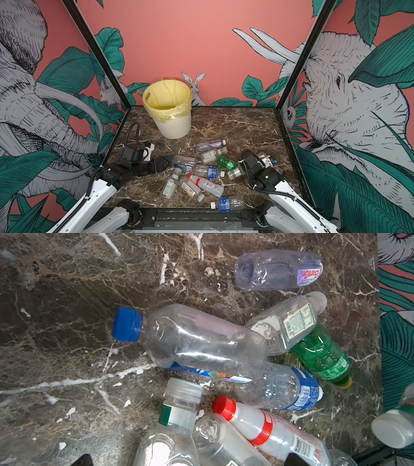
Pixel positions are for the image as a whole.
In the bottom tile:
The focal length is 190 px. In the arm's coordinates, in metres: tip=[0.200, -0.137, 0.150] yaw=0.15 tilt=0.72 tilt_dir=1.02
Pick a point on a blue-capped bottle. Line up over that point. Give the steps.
Blue-capped bottle: at (200, 342)
Spot straight below the gripper: (122, 409)
Error right in the picture ≈ 0.061 m
Error up in the picture ≈ 0.068 m
Picture right, in the arm's axes = (cos(yaw), sin(yaw)) = (cos(0.15), sin(0.15)) = (0.989, 0.149)
Picture up, in the arm's axes = (-sin(yaw), cos(yaw)) = (-0.149, 0.989)
Move = error right · picture right + error up · picture up = 0.061 · (0.989, 0.149) + 0.068 · (-0.149, 0.989) = (0.050, 0.076) m
Goal = tip + move = (0.200, -0.137) + (0.050, 0.076) = (0.250, -0.061) m
Length of the move = √(0.050² + 0.076²) = 0.091 m
Lined up before moving (within 0.02 m)? 0.091 ≥ 0.02, so no
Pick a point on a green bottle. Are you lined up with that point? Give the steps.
Green bottle: at (320, 357)
Spot straight below the gripper: (122, 409)
Error right in the picture ≈ 0.309 m
Error up in the picture ≈ 0.059 m
Picture right, in the arm's axes = (cos(yaw), sin(yaw)) = (cos(0.15), sin(0.15)) = (0.989, 0.149)
Picture up, in the arm's axes = (-sin(yaw), cos(yaw)) = (-0.149, 0.989)
Move = error right · picture right + error up · picture up = 0.309 · (0.989, 0.149) + 0.059 · (-0.149, 0.989) = (0.297, 0.104) m
Goal = tip + move = (0.200, -0.137) + (0.297, 0.104) = (0.497, -0.033) m
Length of the move = √(0.297² + 0.104²) = 0.315 m
Lined up (within 0.02 m)? 0.315 ≥ 0.02, so no
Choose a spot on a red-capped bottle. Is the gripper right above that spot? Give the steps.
Red-capped bottle: at (275, 434)
Spot straight below the gripper: (122, 409)
Error right in the picture ≈ 0.193 m
Error up in the picture ≈ -0.042 m
Picture right, in the arm's axes = (cos(yaw), sin(yaw)) = (cos(0.15), sin(0.15)) = (0.989, 0.149)
Picture up, in the arm's axes = (-sin(yaw), cos(yaw)) = (-0.149, 0.989)
Move = error right · picture right + error up · picture up = 0.193 · (0.989, 0.149) + (-0.042) · (-0.149, 0.989) = (0.197, -0.013) m
Goal = tip + move = (0.200, -0.137) + (0.197, -0.013) = (0.397, -0.150) m
Length of the move = √(0.197² + (-0.013)²) = 0.197 m
Lined up (within 0.02 m)? 0.197 ≥ 0.02, so no
